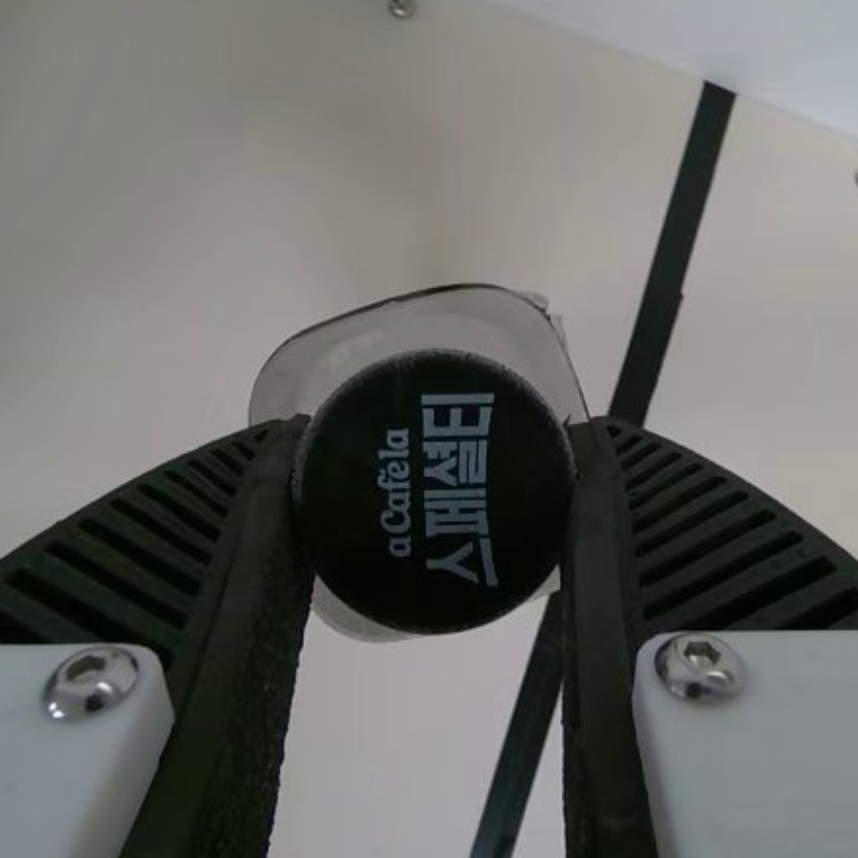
(1) will need to grip the black cap at pixel 436,469, how wide is it
Measure in centimetres.
Solution: 3.6 cm
(2) What's the range from the camera to the black cap at pixel 436,469 in centimetres?
Solution: 9.8 cm
